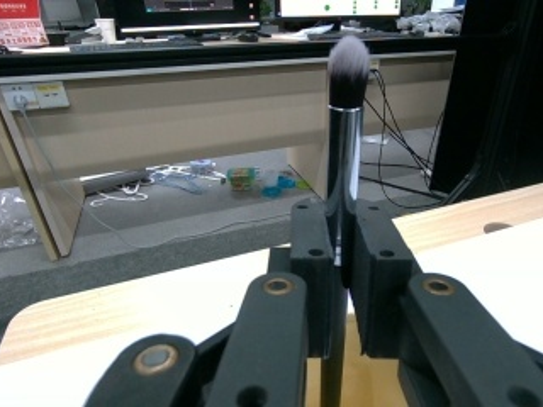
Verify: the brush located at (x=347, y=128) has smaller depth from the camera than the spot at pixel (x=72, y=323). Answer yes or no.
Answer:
Yes
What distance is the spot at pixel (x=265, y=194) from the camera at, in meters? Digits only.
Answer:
1.991
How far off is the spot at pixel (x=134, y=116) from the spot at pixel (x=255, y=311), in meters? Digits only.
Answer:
1.481
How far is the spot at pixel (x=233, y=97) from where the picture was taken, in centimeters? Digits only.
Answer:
146.0
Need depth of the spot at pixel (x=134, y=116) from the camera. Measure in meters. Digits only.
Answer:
1.416
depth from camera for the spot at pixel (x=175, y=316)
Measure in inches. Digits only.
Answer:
13.5
